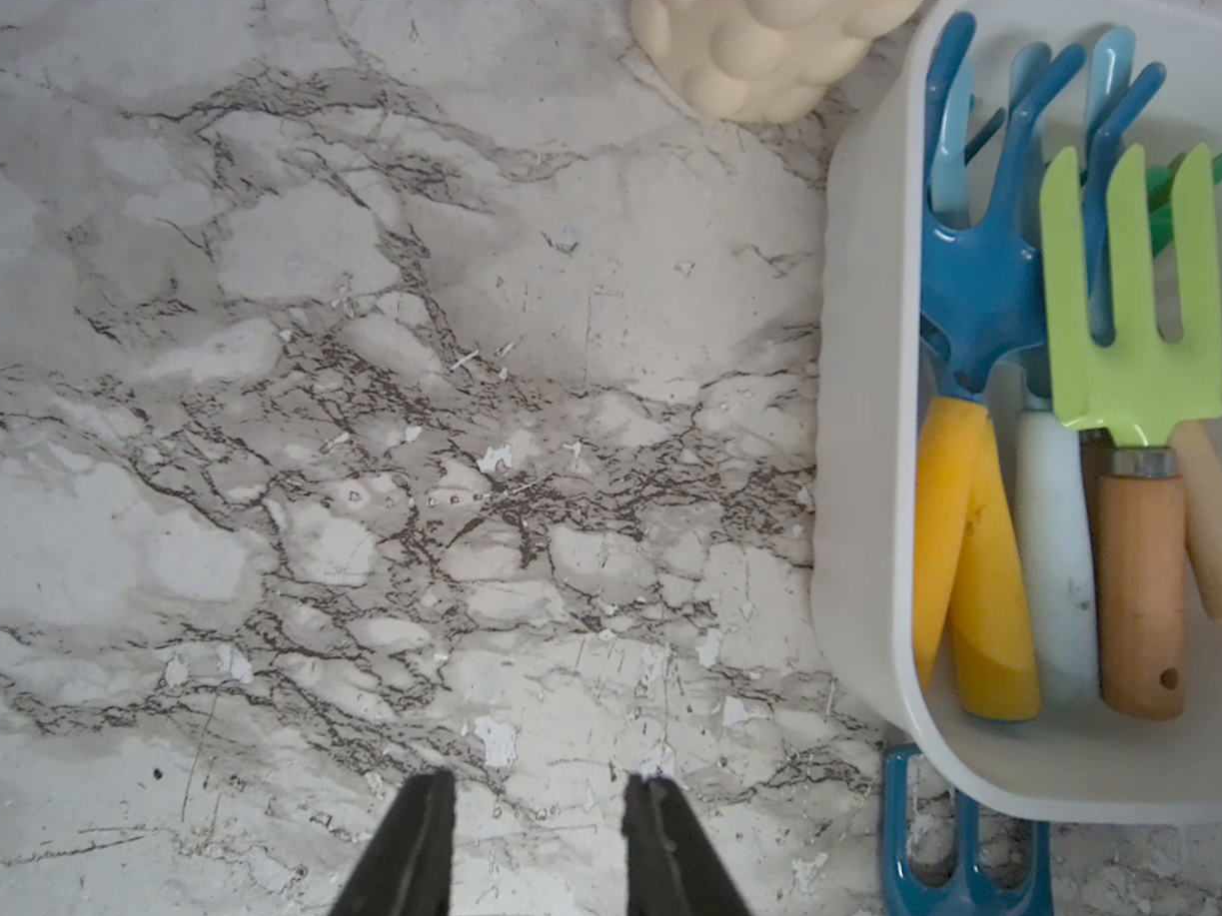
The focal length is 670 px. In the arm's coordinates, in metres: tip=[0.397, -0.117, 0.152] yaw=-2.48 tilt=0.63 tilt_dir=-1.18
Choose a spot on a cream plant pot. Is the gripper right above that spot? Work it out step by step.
Cream plant pot: pixel (757, 14)
Going straight down, the gripper lands at: (459, 643)
Offset right in the image ≈ 0.082 m
Offset up in the image ≈ 0.181 m
Image right, in the arm's axes = (cos(yaw), sin(yaw)) = (cos(-2.48), sin(-2.48)) = (-0.789, -0.614)
Image up, in the arm's axes = (-sin(yaw), cos(yaw)) = (0.614, -0.789)
Move = offset right * image right + offset up * image up = 0.082 * (-0.789, -0.614) + 0.181 * (0.614, -0.789) = (0.046, -0.193) m
New position = tip + move = (0.397, -0.117) + (0.046, -0.193) = (0.443, -0.310) m
Length of the move = sqrt(0.046^2 + (-0.193)^2) = 0.198 m
Lined up (within 0.02 m)? 0.198 >= 0.02, so no
